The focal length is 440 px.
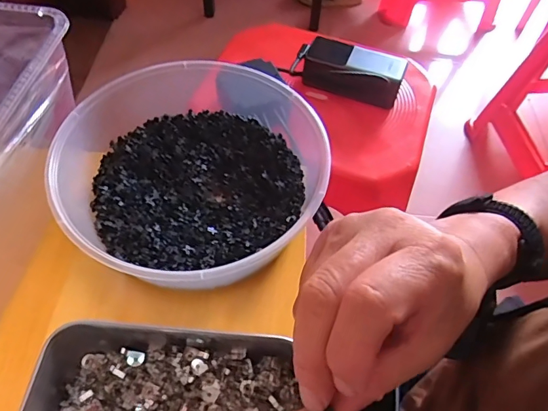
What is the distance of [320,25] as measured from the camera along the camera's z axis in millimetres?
1539

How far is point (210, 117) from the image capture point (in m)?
0.486

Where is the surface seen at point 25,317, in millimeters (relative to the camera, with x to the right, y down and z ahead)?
(-217, 98, 389)

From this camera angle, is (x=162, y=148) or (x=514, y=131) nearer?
(x=162, y=148)

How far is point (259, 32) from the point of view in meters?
0.685

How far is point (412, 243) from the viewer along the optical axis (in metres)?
0.174

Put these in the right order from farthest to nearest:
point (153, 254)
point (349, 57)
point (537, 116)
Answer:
point (537, 116)
point (349, 57)
point (153, 254)

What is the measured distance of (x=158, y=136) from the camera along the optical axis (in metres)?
0.469

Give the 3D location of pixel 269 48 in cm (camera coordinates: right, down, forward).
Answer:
(-0.8, -24.5, 69.1)

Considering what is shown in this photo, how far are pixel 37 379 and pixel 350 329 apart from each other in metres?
0.270

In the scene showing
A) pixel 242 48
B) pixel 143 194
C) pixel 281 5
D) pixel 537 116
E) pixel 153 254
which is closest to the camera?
pixel 153 254

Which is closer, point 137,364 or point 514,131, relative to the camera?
point 137,364

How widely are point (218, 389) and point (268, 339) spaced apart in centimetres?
5.5

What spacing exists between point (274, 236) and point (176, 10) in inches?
52.55

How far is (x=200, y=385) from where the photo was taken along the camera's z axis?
1.109 feet

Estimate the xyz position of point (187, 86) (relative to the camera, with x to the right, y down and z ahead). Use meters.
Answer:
(-0.092, -0.127, 0.472)

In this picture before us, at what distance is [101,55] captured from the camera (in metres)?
1.415

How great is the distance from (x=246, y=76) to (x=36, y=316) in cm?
29.9

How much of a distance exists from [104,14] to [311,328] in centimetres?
152.9

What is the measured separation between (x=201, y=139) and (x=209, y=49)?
115.7 cm

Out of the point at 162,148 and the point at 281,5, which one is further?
the point at 281,5

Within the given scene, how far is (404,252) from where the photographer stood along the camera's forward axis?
170 millimetres

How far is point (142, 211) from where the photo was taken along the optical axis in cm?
42.1
